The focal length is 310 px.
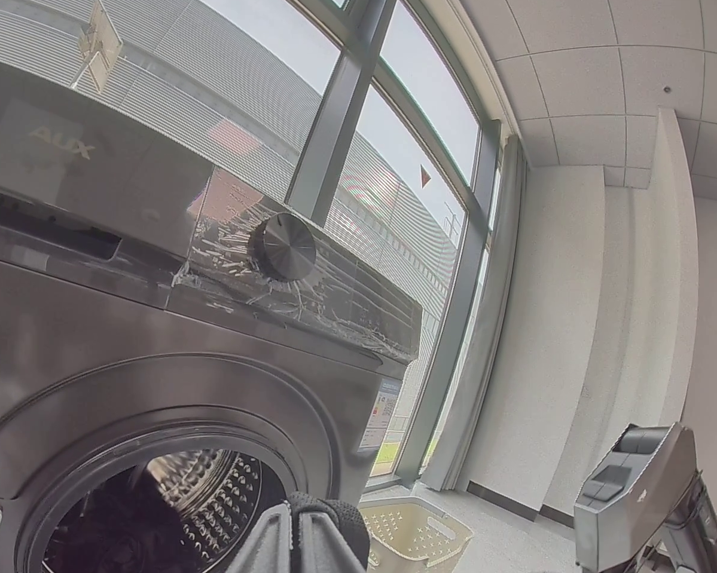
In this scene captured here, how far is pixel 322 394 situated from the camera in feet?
1.07

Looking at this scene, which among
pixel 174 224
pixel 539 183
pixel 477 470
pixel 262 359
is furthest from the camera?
pixel 539 183

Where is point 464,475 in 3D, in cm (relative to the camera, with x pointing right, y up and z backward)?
(86.9, -137.6, -206.7)

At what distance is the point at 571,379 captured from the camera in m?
2.01

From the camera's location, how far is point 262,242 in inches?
9.41

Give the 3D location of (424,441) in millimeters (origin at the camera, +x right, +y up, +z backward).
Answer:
(466, -996, -1888)

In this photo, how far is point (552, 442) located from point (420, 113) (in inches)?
88.76

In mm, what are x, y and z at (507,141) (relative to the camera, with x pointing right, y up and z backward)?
(1287, 1237, -2510)

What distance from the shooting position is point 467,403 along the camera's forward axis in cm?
202.8

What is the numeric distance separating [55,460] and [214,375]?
144mm

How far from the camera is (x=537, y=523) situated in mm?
1743

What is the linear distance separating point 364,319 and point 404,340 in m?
0.10

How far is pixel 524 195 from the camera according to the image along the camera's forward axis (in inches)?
101.51

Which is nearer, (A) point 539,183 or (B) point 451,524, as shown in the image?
(B) point 451,524

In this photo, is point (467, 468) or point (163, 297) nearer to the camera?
point (163, 297)

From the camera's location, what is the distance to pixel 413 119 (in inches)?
61.91

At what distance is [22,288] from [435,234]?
1959 millimetres

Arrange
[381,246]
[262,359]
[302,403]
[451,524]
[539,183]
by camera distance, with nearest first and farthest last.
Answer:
[262,359] → [302,403] → [451,524] → [381,246] → [539,183]

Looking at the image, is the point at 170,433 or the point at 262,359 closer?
the point at 170,433

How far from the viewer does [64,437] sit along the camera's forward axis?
13.5cm

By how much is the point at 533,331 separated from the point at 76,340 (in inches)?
101.37

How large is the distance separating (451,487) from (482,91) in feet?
9.47

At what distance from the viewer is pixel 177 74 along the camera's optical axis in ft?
2.50
